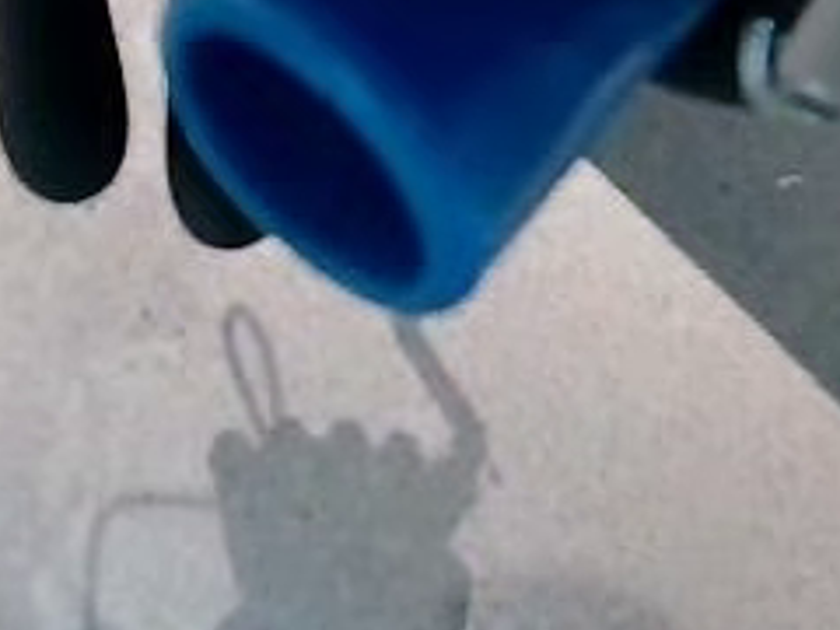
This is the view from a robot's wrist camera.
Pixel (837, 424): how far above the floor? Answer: Around 0.0 centimetres.
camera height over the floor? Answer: Around 38.8 centimetres.
